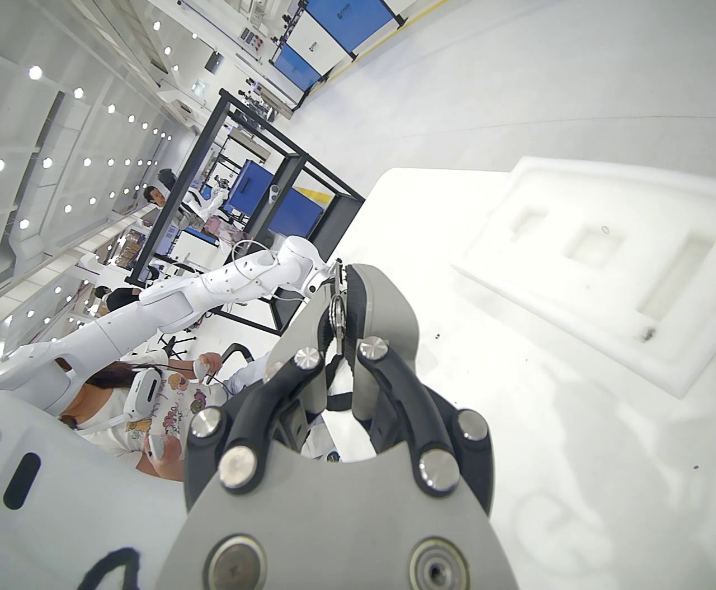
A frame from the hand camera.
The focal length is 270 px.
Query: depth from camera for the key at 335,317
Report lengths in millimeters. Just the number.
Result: 112
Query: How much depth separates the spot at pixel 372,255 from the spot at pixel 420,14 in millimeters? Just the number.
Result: 1890
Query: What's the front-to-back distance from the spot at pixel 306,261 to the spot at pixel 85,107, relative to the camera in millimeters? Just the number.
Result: 3009
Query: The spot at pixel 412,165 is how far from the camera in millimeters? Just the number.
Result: 1655
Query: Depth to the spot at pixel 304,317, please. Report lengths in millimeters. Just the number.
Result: 108
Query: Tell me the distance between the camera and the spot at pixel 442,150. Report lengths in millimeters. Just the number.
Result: 1495
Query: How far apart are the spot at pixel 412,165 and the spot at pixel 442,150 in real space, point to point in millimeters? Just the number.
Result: 212
